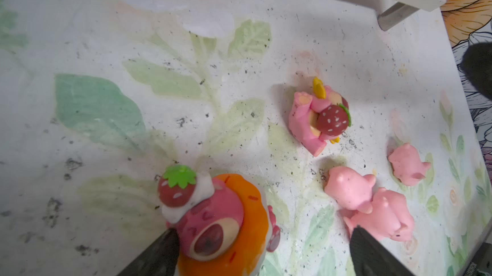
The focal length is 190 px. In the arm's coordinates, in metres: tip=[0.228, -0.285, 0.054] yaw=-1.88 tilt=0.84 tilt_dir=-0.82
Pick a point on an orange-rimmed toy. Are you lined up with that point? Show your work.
Orange-rimmed toy: pixel (222, 232)
Going straight down, the gripper lands at: (264, 242)
Error right in the picture ≈ -0.021 m
Error up in the picture ≈ 0.006 m
Picture right, in the arm's axes = (cos(yaw), sin(yaw)) = (cos(-1.88), sin(-1.88)) = (-0.304, -0.953)
Picture up, in the arm's axes = (-sin(yaw), cos(yaw)) = (0.953, -0.304)
Move = error right × picture right + error up × picture up = -0.021 × (-0.304, -0.953) + 0.006 × (0.953, -0.304) = (0.012, 0.018) m
New position = tip + move = (0.228, -0.285) + (0.012, 0.018) = (0.240, -0.267) m
Length of the move = √(0.012² + 0.018²) = 0.022 m
Lined up (within 0.02 m)? 0.022 ≥ 0.02, so no
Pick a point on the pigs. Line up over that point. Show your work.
Pigs: pixel (370, 203)
Going straight down, the gripper lands at: (264, 242)
Error right in the picture ≈ 0.111 m
Error up in the picture ≈ 0.010 m
Picture right, in the arm's axes = (cos(yaw), sin(yaw)) = (cos(-1.88), sin(-1.88)) = (-0.304, -0.953)
Picture up, in the arm's axes = (-sin(yaw), cos(yaw)) = (0.953, -0.304)
Move = error right × picture right + error up × picture up = 0.111 × (-0.304, -0.953) + 0.010 × (0.953, -0.304) = (-0.024, -0.109) m
New position = tip + move = (0.228, -0.285) + (-0.024, -0.109) = (0.204, -0.394) m
Length of the move = √((-0.024)² + (-0.109)²) = 0.112 m
Already lined up (within 0.02 m)? 0.112 ≥ 0.02, so no
